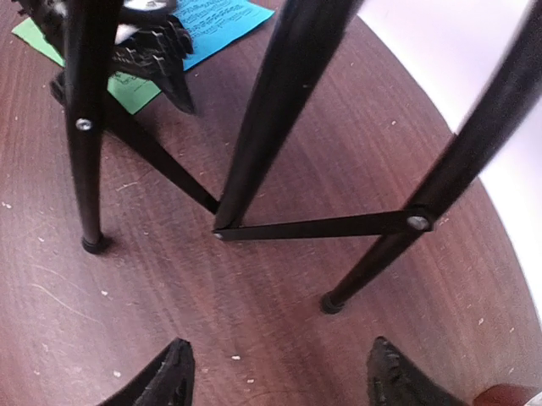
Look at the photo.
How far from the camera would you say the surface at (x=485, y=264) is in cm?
30.4

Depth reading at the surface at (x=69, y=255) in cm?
18.1

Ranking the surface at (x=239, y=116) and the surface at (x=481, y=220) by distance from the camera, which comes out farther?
surface at (x=481, y=220)

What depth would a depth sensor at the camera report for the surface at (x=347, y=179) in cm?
28.6

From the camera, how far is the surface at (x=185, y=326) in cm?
19.0

